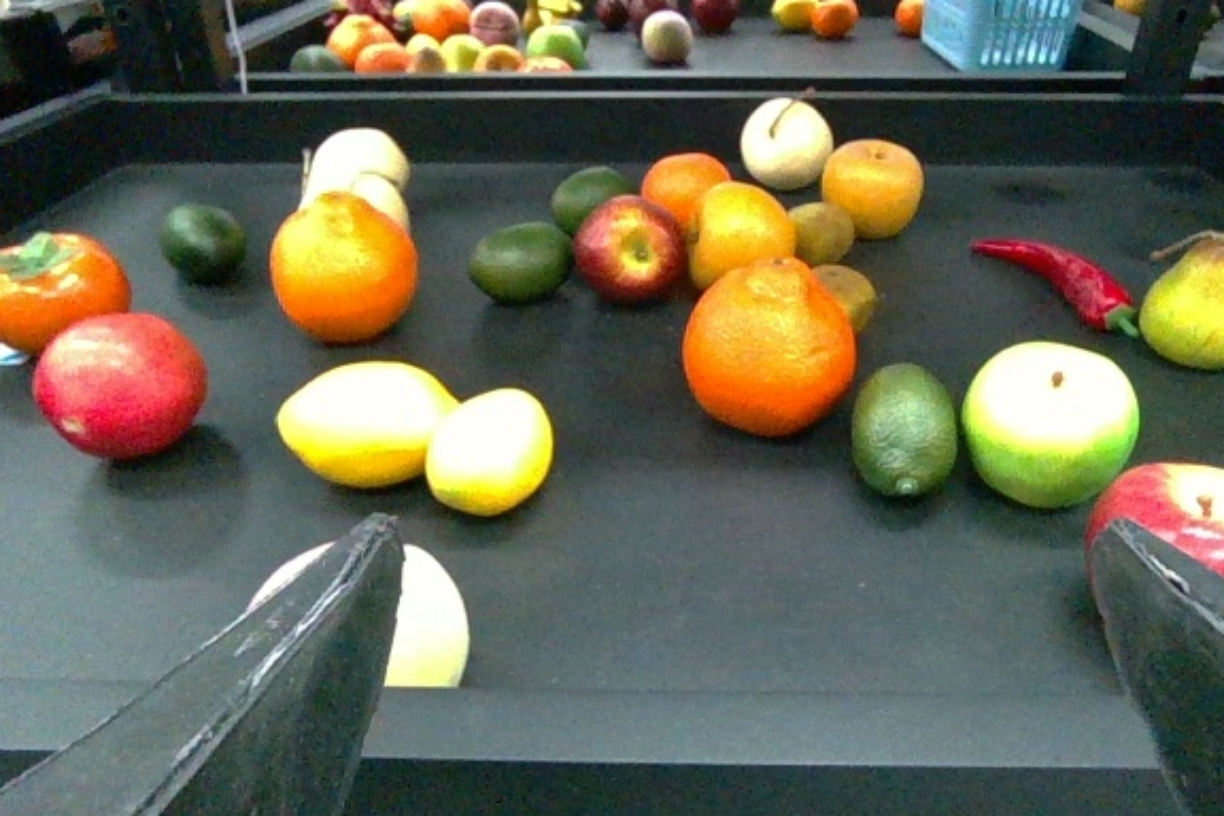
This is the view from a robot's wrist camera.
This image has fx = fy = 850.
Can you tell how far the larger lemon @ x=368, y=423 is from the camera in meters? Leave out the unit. 0.441
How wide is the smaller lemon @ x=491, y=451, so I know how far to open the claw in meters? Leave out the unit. 0.067
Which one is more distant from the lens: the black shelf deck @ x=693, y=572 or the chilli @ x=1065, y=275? chilli
